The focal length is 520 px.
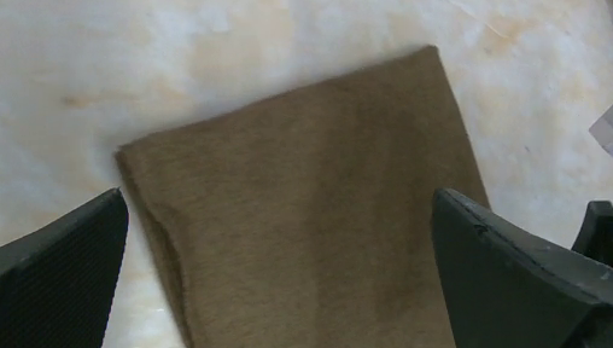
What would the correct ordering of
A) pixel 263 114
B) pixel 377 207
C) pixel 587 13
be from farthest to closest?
pixel 587 13, pixel 377 207, pixel 263 114

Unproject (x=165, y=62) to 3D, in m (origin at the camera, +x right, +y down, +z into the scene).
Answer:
(-0.089, -0.070, 0.320)

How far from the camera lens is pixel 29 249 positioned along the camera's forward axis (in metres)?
0.10

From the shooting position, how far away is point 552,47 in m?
0.44

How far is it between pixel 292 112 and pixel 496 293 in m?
0.25

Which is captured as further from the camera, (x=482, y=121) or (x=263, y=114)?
(x=482, y=121)

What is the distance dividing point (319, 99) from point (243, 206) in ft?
0.29

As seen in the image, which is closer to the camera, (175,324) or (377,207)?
(175,324)

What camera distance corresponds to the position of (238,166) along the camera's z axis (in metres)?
0.34

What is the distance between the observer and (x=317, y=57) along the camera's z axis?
35.9 centimetres

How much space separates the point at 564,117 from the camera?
438 millimetres

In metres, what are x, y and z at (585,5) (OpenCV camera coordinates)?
(0.242, -0.146, 0.453)

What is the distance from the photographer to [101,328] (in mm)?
129

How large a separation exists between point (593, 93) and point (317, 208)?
27.2 cm

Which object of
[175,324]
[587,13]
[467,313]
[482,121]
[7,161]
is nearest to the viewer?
[467,313]

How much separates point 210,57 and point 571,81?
305mm

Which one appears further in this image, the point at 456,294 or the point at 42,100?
the point at 42,100

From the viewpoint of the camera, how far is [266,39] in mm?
345

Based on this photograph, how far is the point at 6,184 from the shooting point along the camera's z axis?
28.6 cm

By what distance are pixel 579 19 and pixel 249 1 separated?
0.29m

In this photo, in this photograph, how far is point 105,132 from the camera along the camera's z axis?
1.004 feet

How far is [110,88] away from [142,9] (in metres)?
0.06

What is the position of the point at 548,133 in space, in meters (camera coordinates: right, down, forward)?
(0.196, -0.033, 0.431)
